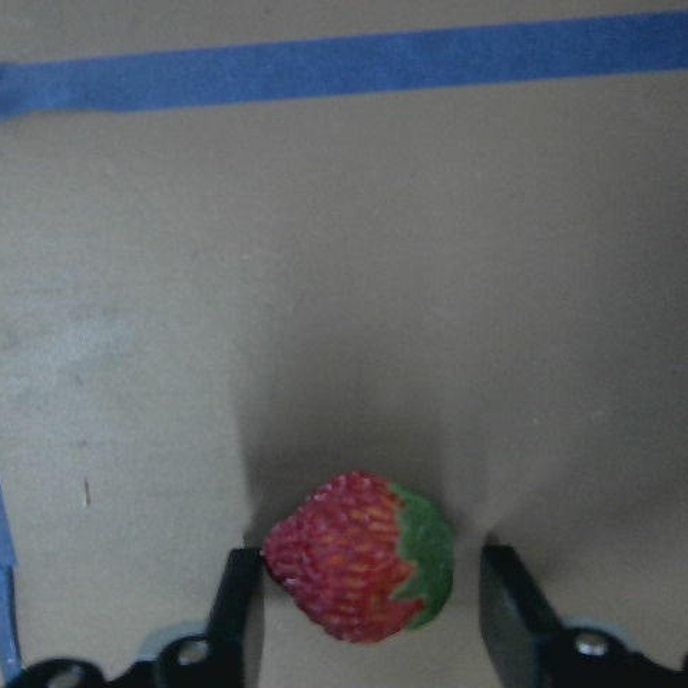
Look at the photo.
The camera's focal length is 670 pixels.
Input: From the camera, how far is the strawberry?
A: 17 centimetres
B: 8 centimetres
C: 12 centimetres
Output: C
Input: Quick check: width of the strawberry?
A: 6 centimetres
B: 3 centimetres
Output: B
